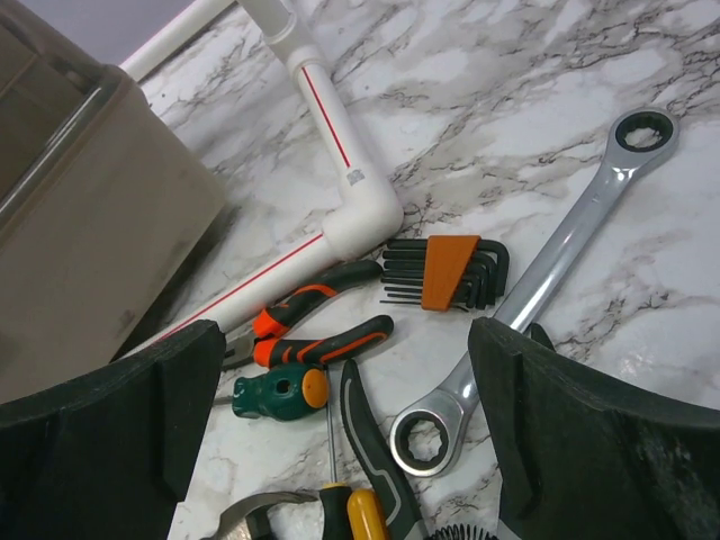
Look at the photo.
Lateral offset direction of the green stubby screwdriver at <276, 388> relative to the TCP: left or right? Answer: left
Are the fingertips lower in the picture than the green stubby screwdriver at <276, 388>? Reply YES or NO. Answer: NO
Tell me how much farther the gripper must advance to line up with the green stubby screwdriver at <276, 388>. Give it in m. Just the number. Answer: 0.029
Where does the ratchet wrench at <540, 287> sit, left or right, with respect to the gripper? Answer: right
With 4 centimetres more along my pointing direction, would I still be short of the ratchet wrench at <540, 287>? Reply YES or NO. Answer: YES
